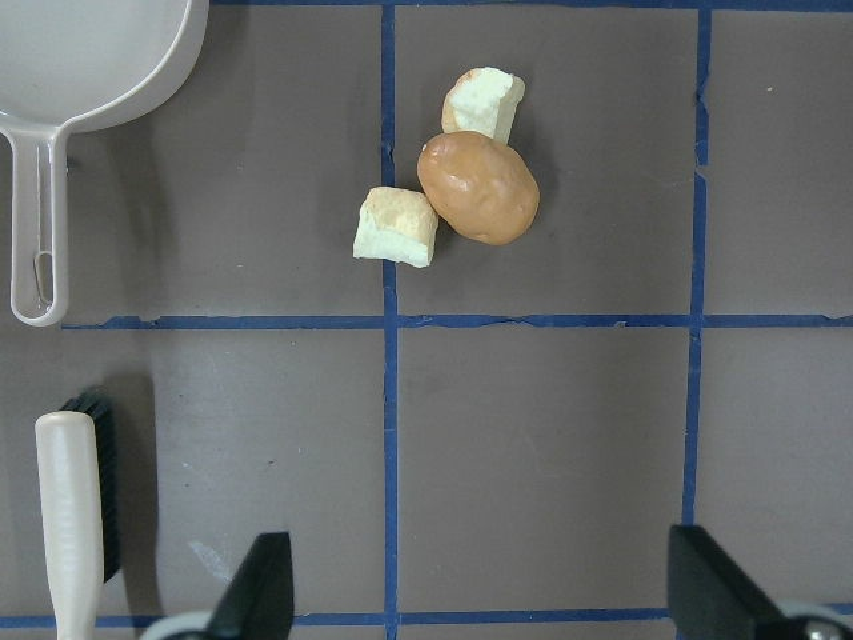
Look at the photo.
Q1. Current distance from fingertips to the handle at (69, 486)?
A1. about 376 mm

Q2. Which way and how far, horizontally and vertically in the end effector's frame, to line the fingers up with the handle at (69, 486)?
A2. left: 260 mm, down: 86 mm

